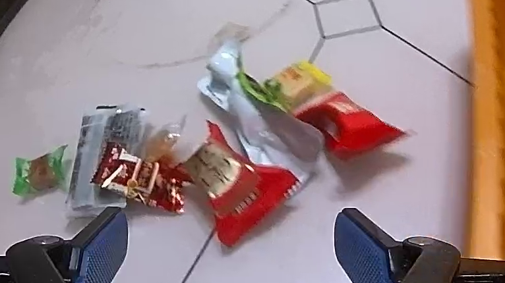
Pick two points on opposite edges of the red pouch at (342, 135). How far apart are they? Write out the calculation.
True size ~ 3.0 cm
Edge pixels: (332, 152), (360, 107)
Apparent size = sqrt((360 - 332)**2 + (152 - 107)**2) = 53 px
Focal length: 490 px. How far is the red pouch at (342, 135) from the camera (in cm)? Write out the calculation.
Distance from the camera = focal length * true size / apparent size = 490 * 3.0 / 53 = 27.7 cm
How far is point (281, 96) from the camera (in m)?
0.316
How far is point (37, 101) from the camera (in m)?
0.405
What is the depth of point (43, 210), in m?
0.317
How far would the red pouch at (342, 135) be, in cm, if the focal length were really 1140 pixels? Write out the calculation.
Distance from the camera = focal length * true size / apparent size = 1140 * 3.0 / 53 = 64.5 cm
